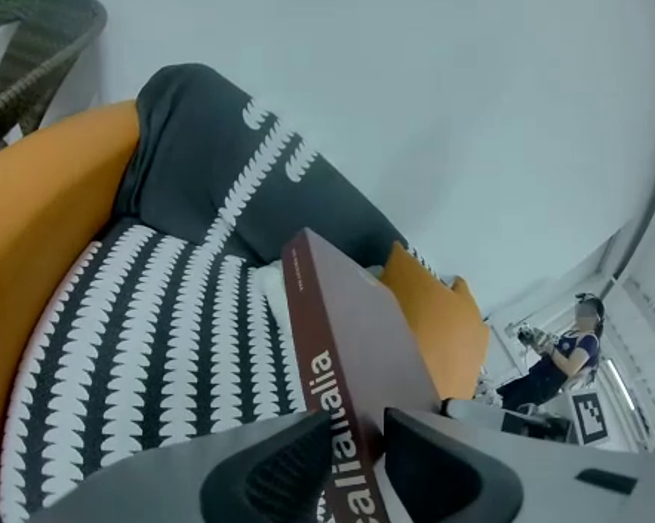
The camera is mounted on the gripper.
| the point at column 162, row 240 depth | 0.426 m |
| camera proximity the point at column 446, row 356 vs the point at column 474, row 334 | the point at column 446, row 356 |
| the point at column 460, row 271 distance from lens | 0.979 m |
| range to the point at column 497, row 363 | 1.235 m |
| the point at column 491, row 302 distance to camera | 1.295 m |
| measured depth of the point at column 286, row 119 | 0.482 m |
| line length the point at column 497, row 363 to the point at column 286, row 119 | 1.843 m |
